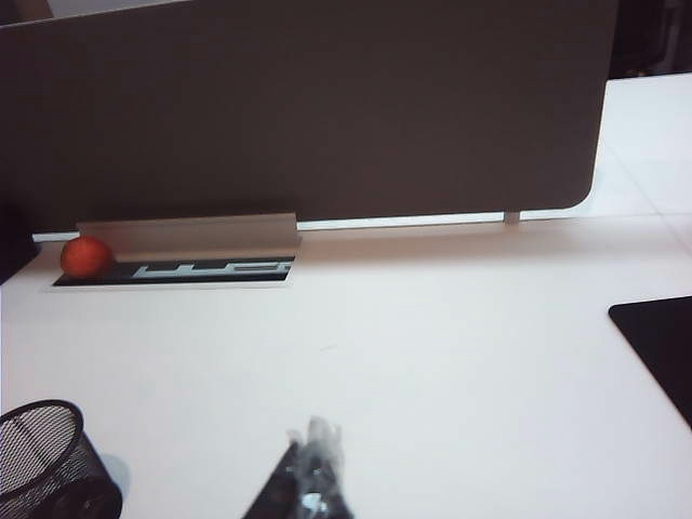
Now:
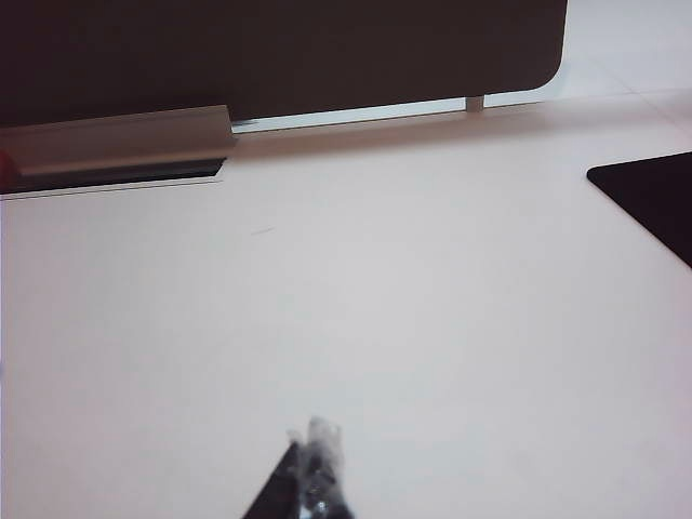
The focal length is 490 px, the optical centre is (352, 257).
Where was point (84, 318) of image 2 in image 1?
[190, 426]
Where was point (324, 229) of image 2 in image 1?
[380, 349]
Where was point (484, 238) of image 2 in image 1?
[517, 373]
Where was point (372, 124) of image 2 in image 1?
[419, 230]
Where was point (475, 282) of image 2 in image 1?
[508, 421]
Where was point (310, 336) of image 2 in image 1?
[373, 463]
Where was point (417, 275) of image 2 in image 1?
[460, 407]
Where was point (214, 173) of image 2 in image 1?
[283, 277]
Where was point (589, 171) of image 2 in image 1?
[611, 308]
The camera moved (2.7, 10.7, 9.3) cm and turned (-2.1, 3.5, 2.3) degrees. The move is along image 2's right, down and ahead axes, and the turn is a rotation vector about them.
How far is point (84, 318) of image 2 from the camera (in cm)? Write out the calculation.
Match in image 1: (190, 426)
Lens distortion: small
Corrected for the turn = (190, 426) rotated by (2.1, -3.5, -2.3) degrees = (165, 417)
Disparity in y = 417 - 318 = 99 px
Pixels from centre = 417 - 257 = 160 px
Depth = (focal length * move down - pixels from centre * move ahead) / disparity = (490 * 10.7 - 160 * 9.3) / 99 = (5243 - 1488) / 99 = 3755 / 99 = 37.9 cm
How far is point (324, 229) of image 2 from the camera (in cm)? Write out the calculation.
Match in image 1: (380, 349)
Lens distortion: small
Corrected for the turn = (380, 349) rotated by (2.1, -3.5, -2.3) degrees = (353, 330)
Disparity in y = 330 - 229 = 101 px
Pixels from centre = 330 - 257 = 73 px
Depth = (focal length * move down - pixels from centre * move ahead) / disparity = (490 * 10.7 - 73 * 9.3) / 101 = (5243 - 678.9) / 101 = 4564.1 / 101 = 45.2 cm
